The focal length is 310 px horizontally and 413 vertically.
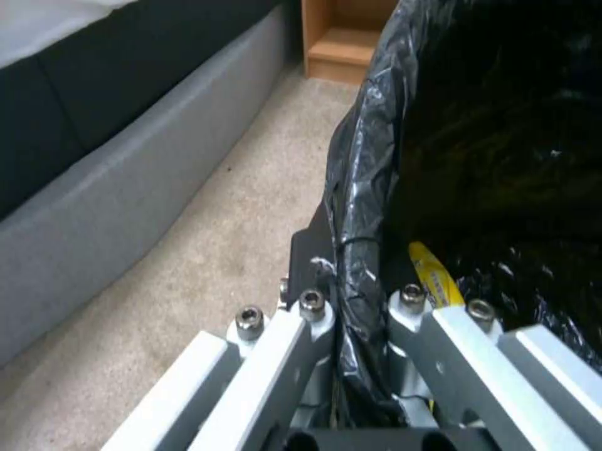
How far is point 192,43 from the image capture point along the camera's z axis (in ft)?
1.980

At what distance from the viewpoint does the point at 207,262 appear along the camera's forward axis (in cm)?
58.0

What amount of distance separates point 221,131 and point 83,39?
0.323m

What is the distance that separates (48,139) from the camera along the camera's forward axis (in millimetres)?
422

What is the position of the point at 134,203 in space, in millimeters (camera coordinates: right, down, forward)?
(-295, -33, 541)

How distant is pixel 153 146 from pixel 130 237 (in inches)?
5.17

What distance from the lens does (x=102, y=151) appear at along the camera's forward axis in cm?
48.7

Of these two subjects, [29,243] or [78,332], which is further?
[78,332]

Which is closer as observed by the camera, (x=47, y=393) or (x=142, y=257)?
(x=47, y=393)

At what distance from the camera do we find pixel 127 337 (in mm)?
494

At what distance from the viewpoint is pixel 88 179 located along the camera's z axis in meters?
0.464

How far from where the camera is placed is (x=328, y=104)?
89.6 centimetres

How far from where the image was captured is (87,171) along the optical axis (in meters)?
0.467

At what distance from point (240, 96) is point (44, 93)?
425 mm

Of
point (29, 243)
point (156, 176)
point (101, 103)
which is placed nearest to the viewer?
point (29, 243)

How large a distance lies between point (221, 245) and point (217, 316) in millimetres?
129

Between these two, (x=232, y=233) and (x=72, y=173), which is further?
(x=232, y=233)

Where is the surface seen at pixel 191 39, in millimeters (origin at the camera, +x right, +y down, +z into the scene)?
(-215, -280, 598)

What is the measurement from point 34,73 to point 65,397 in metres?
0.339

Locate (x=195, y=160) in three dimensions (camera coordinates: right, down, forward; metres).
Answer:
(-0.226, -0.111, 0.662)

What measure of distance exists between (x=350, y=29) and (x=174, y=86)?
68.3cm

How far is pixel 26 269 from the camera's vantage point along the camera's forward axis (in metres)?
0.433

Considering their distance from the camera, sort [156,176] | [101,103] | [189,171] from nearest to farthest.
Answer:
[101,103] < [156,176] < [189,171]
